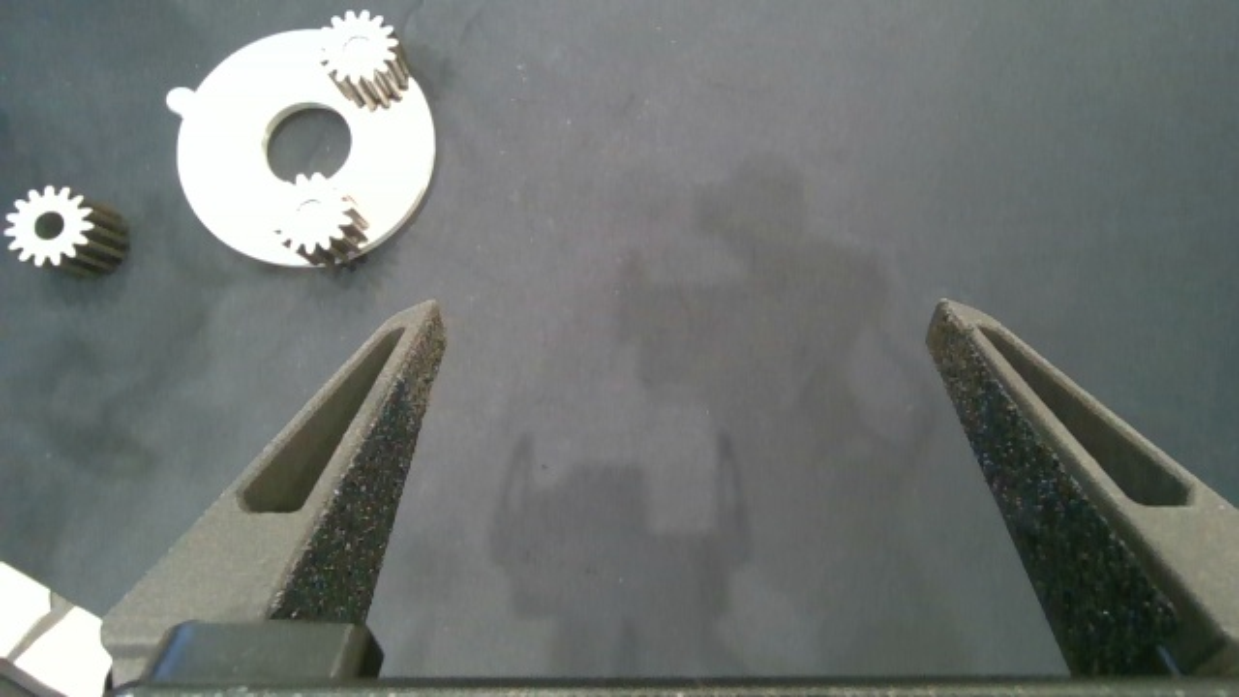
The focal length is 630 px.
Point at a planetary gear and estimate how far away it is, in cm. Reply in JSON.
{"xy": [324, 225], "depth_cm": 32.2}
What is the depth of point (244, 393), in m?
0.33
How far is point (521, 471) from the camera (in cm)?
33.0
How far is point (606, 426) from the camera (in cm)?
33.5
